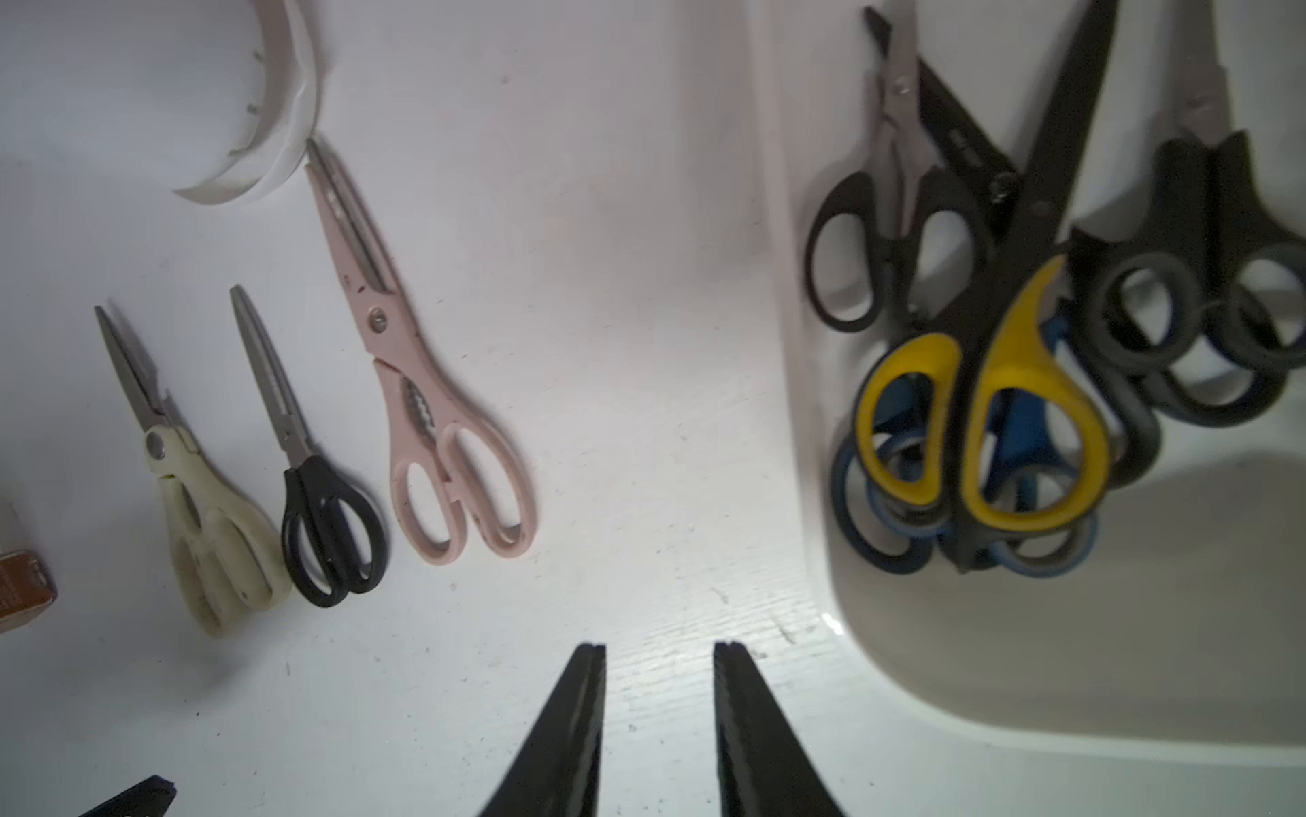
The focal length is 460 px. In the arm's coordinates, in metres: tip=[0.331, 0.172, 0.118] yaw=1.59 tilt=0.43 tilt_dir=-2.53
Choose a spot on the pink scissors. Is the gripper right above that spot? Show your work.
Pink scissors: at (428, 410)
Spot straight below the gripper: (714, 504)
Gap right in the picture ≈ -0.139 m
Gap up in the picture ≈ 0.035 m
Picture right, in the arm's axes = (cos(yaw), sin(yaw)) = (cos(1.59), sin(1.59)) = (-0.019, 1.000)
Picture up, in the arm's axes = (-sin(yaw), cos(yaw)) = (-1.000, -0.019)
Move = gap right × picture right + gap up × picture up = -0.139 × (-0.019, 1.000) + 0.035 × (-1.000, -0.019) = (-0.032, -0.140) m
Goal = tip + move = (0.331, 0.172) + (-0.032, -0.140) = (0.299, 0.032) m
Length of the move = √((-0.032)² + (-0.140)²) = 0.144 m
Lined up (within 0.02 m)? 0.144 ≥ 0.02, so no
